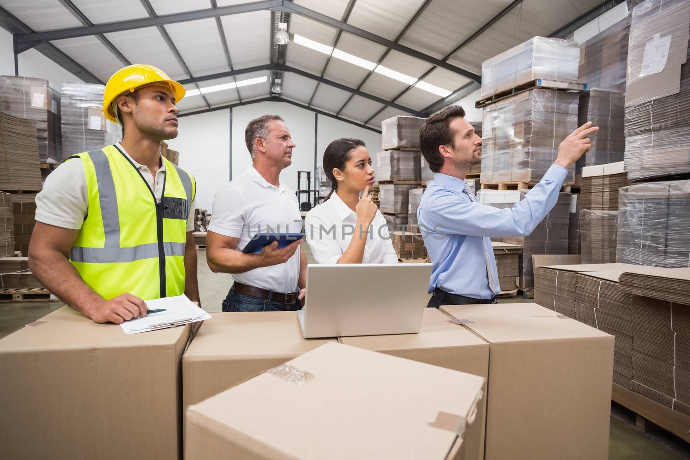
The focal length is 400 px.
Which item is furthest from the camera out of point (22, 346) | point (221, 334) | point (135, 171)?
point (135, 171)

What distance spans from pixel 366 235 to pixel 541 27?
7833 millimetres

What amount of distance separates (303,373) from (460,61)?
33.3 feet

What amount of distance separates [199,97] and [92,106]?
10.3 metres

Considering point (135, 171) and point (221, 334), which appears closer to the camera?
point (221, 334)

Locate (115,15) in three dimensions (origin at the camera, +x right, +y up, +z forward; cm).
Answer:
(-459, 428, 793)

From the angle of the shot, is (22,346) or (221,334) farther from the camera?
(221,334)

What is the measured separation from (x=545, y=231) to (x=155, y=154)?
5303 mm

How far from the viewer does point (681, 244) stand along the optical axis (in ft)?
9.21

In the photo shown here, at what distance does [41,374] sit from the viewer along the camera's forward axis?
1.05m

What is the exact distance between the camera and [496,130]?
18.3 ft

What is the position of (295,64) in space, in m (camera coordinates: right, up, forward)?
(-1.72, 5.74, 13.73)

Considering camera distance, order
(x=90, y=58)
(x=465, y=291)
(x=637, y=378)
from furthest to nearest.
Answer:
(x=90, y=58) → (x=637, y=378) → (x=465, y=291)

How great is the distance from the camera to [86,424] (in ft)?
3.50

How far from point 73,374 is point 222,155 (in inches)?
714

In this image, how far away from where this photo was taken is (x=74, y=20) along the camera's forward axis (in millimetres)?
7734

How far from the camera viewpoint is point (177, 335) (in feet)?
3.88

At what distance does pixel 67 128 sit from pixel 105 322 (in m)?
6.06

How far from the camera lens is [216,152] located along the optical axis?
18.0 meters

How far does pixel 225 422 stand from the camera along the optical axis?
0.69 m

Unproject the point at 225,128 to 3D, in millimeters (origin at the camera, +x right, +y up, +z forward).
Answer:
(-5395, 4605, 17969)

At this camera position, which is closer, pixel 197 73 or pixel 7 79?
pixel 7 79

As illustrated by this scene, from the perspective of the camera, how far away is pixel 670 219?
286cm
